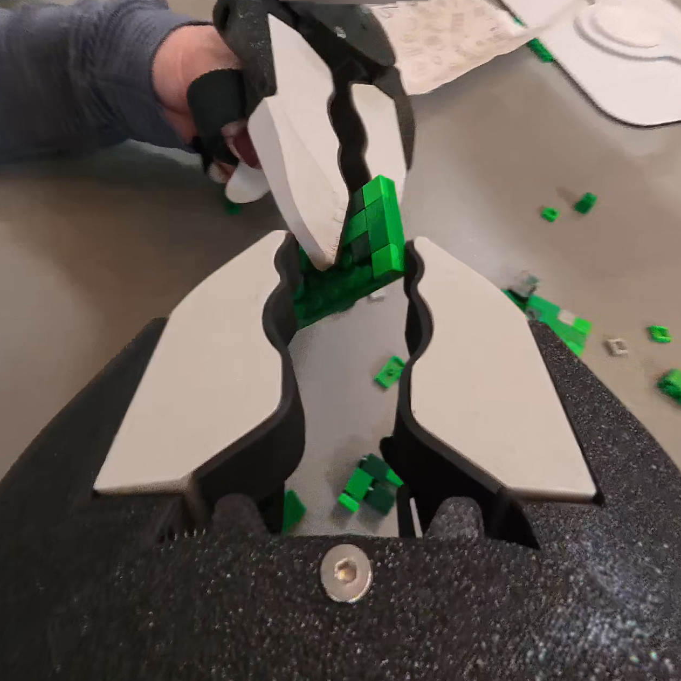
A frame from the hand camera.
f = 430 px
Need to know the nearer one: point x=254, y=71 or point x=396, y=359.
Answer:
point x=254, y=71
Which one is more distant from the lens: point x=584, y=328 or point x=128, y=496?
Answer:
point x=584, y=328
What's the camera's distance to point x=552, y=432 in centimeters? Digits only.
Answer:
7.2
